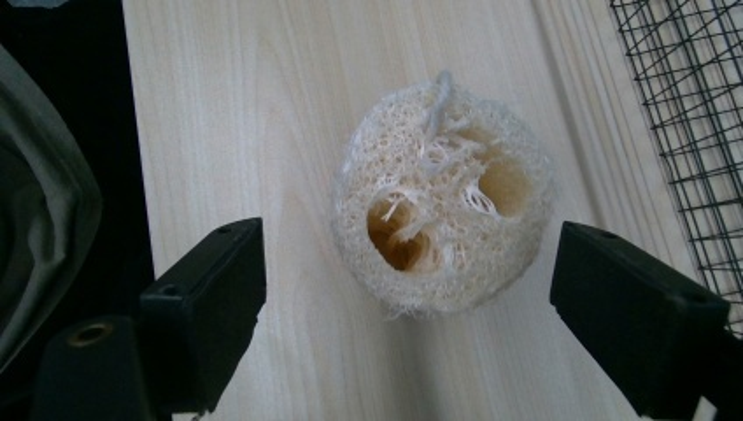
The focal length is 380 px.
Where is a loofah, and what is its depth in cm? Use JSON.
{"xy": [442, 188], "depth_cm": 9.9}
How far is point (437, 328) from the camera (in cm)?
17.1
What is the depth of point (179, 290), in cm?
6.5
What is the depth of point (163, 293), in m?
0.064
